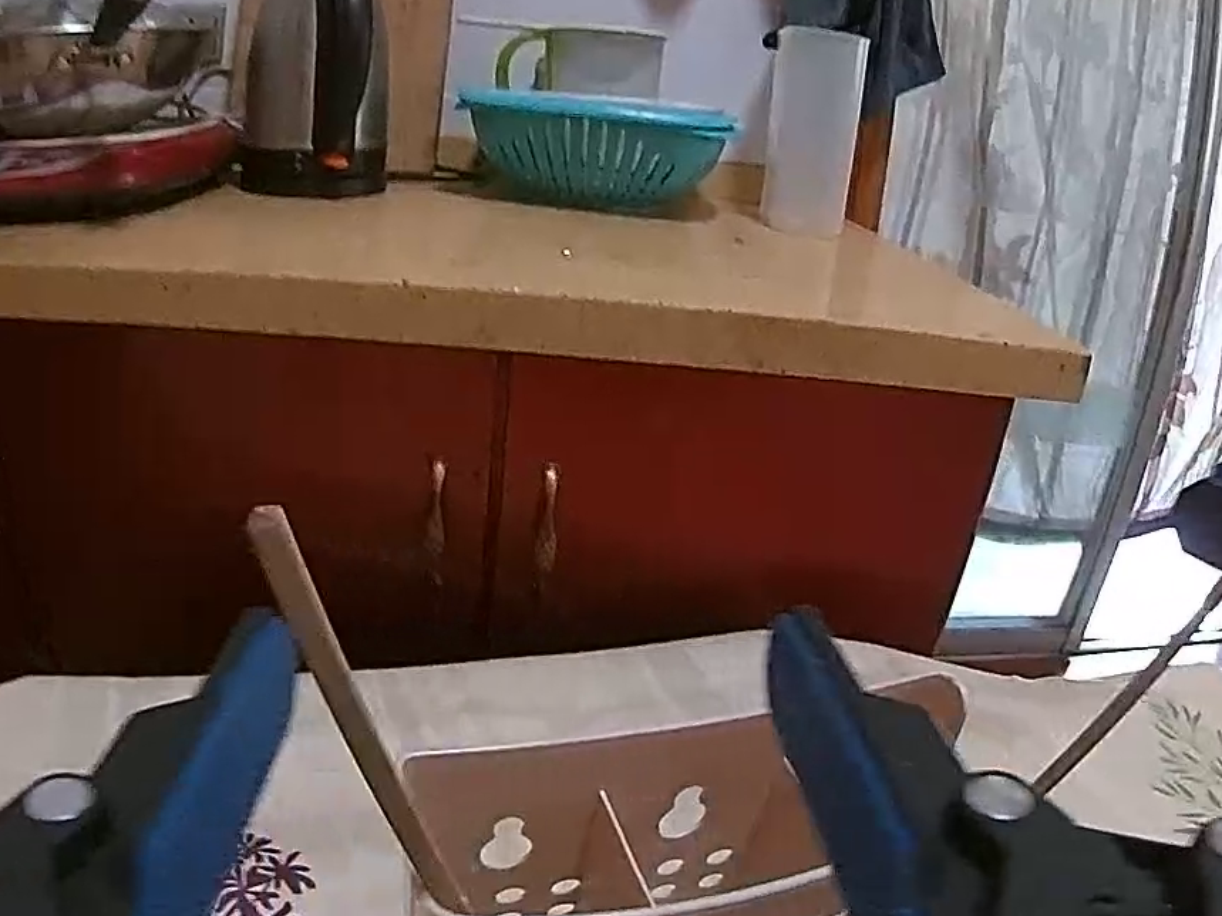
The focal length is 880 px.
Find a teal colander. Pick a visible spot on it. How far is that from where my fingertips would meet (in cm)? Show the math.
Where the fingertips would meet: at (531, 633), depth ≈ 13.1 cm
Teal colander: at (569, 151), depth ≈ 79.4 cm
Forward = object depth - fingertip depth = 79.4 - 13.1 = 66.3 cm
Right of the fingertips ≈ 3.4 cm
Down from the fingertips ≈ -27.0 cm
Straight-line distance = √(forward² + right² + down²) = √(66.3² + 3.4² + (-27.0)²) = 71.7 cm
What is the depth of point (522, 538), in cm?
59.1
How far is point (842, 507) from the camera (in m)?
0.587
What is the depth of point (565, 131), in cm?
77.9
